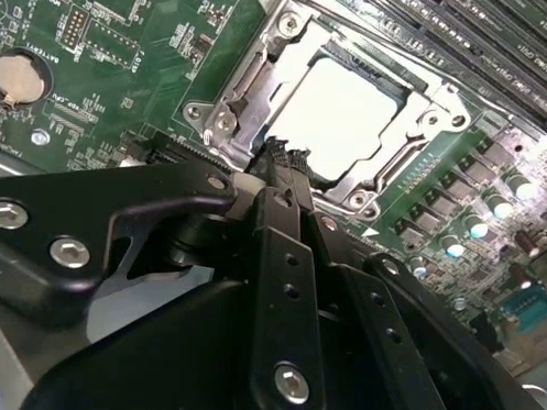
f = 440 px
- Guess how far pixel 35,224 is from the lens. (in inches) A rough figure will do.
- Approx. 3 inches.
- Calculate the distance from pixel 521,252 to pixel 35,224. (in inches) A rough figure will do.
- Approx. 9 inches.
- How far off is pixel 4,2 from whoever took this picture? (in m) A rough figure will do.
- Approx. 0.15 meters.
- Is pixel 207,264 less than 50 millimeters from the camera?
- No.
